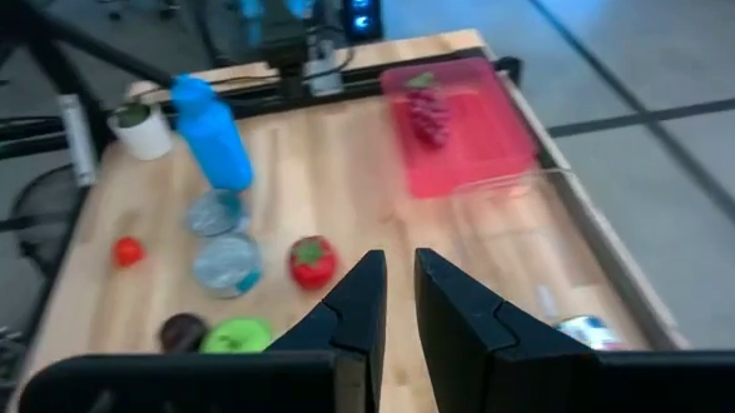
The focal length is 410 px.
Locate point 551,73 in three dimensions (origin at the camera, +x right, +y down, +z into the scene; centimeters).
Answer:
(99.3, -71.9, 217.3)

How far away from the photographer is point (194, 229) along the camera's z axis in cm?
57.0

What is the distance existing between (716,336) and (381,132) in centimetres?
131.0

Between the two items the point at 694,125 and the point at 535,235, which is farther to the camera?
the point at 694,125

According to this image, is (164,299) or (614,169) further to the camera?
(614,169)

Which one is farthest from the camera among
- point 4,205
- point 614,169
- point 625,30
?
point 625,30

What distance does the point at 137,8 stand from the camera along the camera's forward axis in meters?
3.070

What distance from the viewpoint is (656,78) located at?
2.069 metres

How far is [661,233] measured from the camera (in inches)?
58.95

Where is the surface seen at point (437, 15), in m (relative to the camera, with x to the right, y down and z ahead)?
(0.467, -1.271, 2.684)

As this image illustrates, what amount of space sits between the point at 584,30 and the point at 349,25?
55.36 inches

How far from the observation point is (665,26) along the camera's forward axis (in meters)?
2.356

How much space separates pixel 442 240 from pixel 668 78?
2.198 m

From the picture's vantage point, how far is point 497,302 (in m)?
0.075

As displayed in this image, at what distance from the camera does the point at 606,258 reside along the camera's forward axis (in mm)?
513

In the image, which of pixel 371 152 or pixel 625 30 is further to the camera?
pixel 625 30

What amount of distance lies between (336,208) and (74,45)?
47.5 cm

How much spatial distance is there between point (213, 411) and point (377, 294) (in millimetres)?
46

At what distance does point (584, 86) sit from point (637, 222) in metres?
0.866

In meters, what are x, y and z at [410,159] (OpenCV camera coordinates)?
(0.069, -0.076, 0.661)

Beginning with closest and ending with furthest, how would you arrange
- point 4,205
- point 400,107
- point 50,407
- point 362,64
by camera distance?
1. point 50,407
2. point 400,107
3. point 362,64
4. point 4,205

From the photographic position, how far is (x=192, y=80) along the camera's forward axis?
52.2 centimetres

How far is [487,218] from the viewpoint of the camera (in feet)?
1.896
